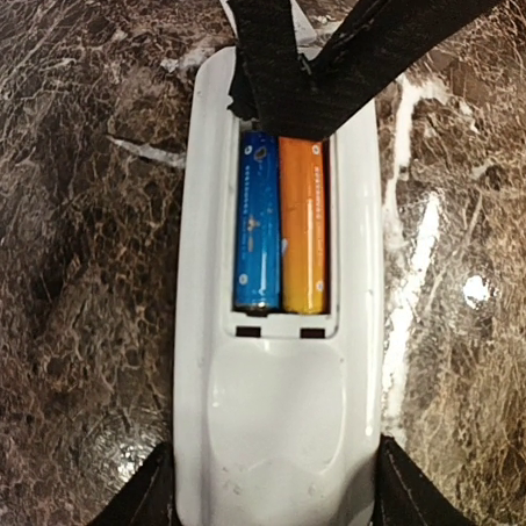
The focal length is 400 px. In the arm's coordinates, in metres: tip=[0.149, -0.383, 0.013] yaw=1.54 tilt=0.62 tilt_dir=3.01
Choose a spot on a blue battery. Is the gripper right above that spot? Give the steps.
Blue battery: pixel (259, 235)
Going straight down, the gripper lands at: (276, 460)
Offset right in the image ≈ -0.004 m
Offset up in the image ≈ 0.055 m
Image right, in the arm's axes = (cos(yaw), sin(yaw)) = (cos(1.54), sin(1.54)) = (0.031, 1.000)
Image up, in the arm's axes = (-sin(yaw), cos(yaw)) = (-1.000, 0.031)
Move = offset right · image right + offset up · image up = -0.004 · (0.031, 1.000) + 0.055 · (-1.000, 0.031) = (-0.055, -0.002) m
Goal = tip + move = (0.149, -0.383) + (-0.055, -0.002) = (0.094, -0.385) m
Distance to move = √((-0.055)² + (-0.002)²) = 0.055 m
Lined up (within 0.02 m)? 0.055 ≥ 0.02, so no
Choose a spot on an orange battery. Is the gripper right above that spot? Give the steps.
Orange battery: pixel (301, 157)
Going straight down, the gripper lands at: (276, 460)
Offset right in the image ≈ 0.007 m
Offset up in the image ≈ 0.072 m
Image right, in the arm's axes = (cos(yaw), sin(yaw)) = (cos(1.54), sin(1.54)) = (0.031, 1.000)
Image up, in the arm's axes = (-sin(yaw), cos(yaw)) = (-1.000, 0.031)
Move = offset right · image right + offset up · image up = 0.007 · (0.031, 1.000) + 0.072 · (-1.000, 0.031) = (-0.072, 0.009) m
Goal = tip + move = (0.149, -0.383) + (-0.072, 0.009) = (0.077, -0.374) m
Distance to move = √((-0.072)² + 0.009²) = 0.073 m
Lined up (within 0.02 m)? 0.073 ≥ 0.02, so no
